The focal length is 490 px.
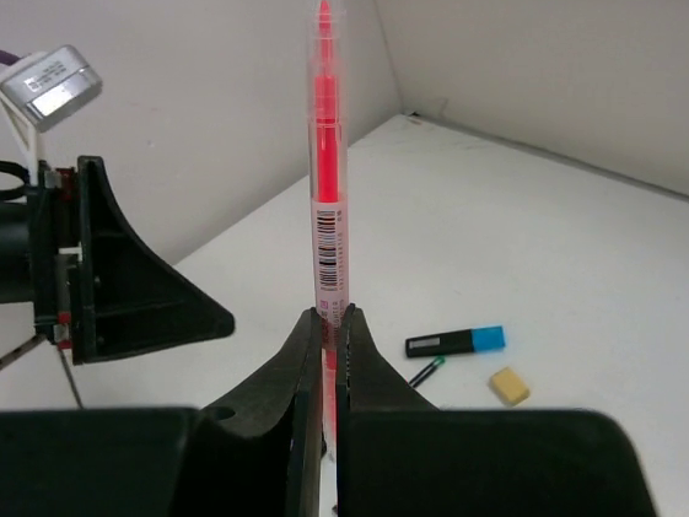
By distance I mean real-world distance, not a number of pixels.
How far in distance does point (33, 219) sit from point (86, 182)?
1.47 inches

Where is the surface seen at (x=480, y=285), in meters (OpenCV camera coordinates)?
(0.162, 0.032, 0.572)

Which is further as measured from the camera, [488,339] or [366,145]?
[366,145]

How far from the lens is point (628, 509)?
0.03m

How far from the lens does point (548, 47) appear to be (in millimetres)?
625

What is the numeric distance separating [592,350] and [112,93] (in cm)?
67.4

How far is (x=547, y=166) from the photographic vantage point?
698 mm

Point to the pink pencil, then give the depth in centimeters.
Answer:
(323, 145), 12.1 centimeters

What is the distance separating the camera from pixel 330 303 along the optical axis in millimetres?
138

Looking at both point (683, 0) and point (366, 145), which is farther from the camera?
point (366, 145)

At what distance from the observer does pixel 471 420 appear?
3.3 cm

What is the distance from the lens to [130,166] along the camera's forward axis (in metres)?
0.71

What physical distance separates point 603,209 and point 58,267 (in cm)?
59.7

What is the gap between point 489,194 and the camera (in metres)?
0.69

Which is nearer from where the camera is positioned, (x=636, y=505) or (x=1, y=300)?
(x=636, y=505)

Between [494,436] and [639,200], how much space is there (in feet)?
2.22

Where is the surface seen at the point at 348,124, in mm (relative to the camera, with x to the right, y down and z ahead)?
(7, -252, 915)

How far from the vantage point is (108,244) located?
0.25 metres
